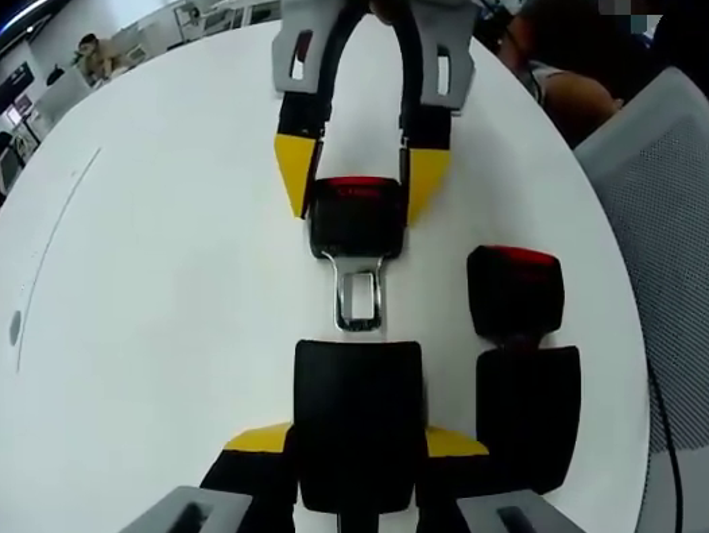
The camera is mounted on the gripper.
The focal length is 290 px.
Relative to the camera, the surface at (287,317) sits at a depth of 14.9 centimetres.
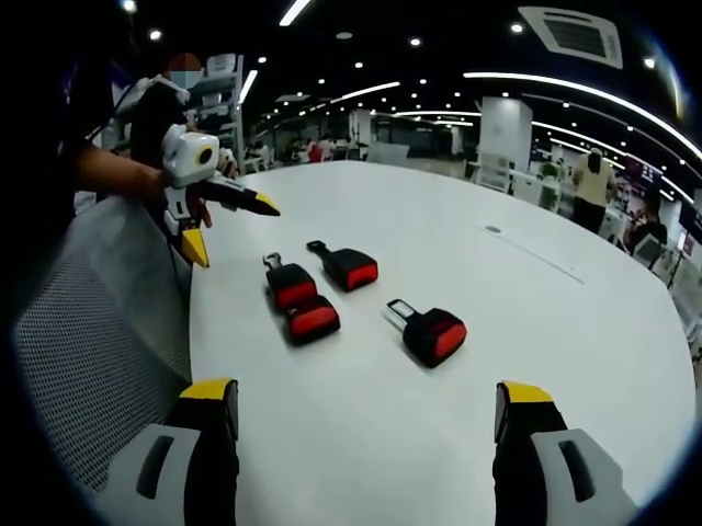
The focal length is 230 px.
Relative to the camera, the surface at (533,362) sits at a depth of 18.2 centimetres.
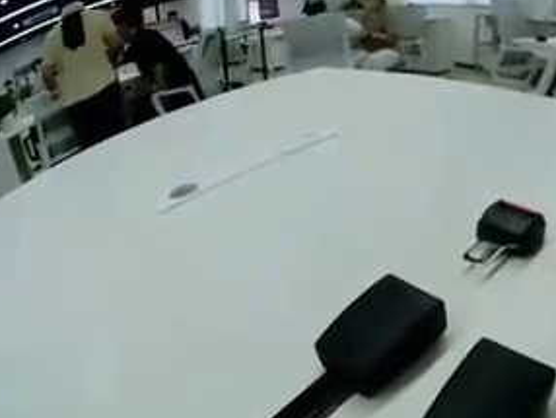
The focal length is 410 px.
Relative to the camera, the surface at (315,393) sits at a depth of 21.9 centimetres.
